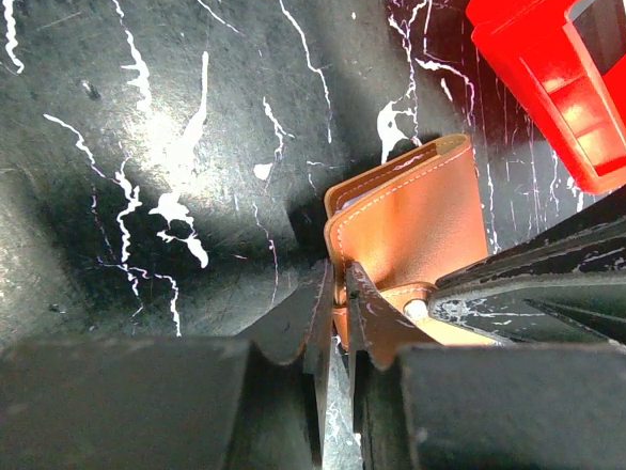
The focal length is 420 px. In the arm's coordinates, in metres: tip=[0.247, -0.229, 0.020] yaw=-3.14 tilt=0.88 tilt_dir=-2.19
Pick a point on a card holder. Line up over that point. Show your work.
Card holder: pixel (404, 219)
Going straight down, the gripper lands at: (338, 271)
Error right in the image ≈ 0.026 m
Error up in the image ≈ 0.018 m
Image right, in the arm's axes = (cos(yaw), sin(yaw)) = (cos(-3.14), sin(-3.14)) = (-1.000, -0.002)
Image up, in the arm's axes = (-sin(yaw), cos(yaw)) = (0.002, -1.000)
Move = error right × image right + error up × image up = 0.026 × (-1.000, -0.002) + 0.018 × (0.002, -1.000) = (-0.026, -0.018) m
New position = tip + move = (0.247, -0.229) + (-0.026, -0.018) = (0.221, -0.247) m
Distance to move = √((-0.026)² + (-0.018)²) = 0.032 m
Lined up already (within 0.02 m)? 0.032 ≥ 0.02, so no
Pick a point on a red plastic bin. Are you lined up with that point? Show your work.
Red plastic bin: pixel (611, 123)
Going straight down, the gripper lands at: (338, 271)
Error right in the image ≈ 0.118 m
Error up in the image ≈ 0.056 m
Image right, in the arm's axes = (cos(yaw), sin(yaw)) = (cos(-3.14), sin(-3.14)) = (-1.000, -0.002)
Image up, in the arm's axes = (-sin(yaw), cos(yaw)) = (0.002, -1.000)
Move = error right × image right + error up × image up = 0.118 × (-1.000, -0.002) + 0.056 × (0.002, -1.000) = (-0.118, -0.056) m
New position = tip + move = (0.247, -0.229) + (-0.118, -0.056) = (0.129, -0.285) m
Distance to move = √((-0.118)² + (-0.056)²) = 0.131 m
Lined up (within 0.02 m)? 0.131 ≥ 0.02, so no
